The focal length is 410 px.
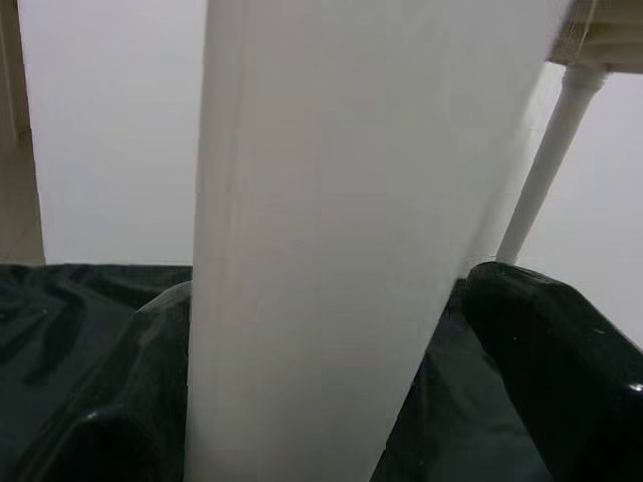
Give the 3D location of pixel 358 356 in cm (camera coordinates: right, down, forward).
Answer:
(0.5, 1.7, 6.0)

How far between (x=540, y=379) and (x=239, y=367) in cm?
5.1

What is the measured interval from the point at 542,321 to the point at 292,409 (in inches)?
1.74

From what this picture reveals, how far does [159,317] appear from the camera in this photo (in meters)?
0.06

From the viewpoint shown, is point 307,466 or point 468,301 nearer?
point 307,466

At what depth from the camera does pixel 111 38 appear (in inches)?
16.31

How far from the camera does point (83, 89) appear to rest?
1.412 feet

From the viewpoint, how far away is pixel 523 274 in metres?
0.08

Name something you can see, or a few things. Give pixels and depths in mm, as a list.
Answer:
- leg [323, 251]: 56 mm

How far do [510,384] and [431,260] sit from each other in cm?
3.6

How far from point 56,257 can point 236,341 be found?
551 millimetres

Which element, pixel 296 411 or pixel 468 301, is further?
pixel 468 301

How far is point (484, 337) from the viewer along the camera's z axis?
8.7 centimetres

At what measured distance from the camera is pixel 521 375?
0.07 meters

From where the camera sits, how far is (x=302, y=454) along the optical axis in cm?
6.6

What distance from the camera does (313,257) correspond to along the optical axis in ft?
0.18

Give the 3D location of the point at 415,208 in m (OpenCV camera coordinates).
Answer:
(0.012, -0.004, 0.054)
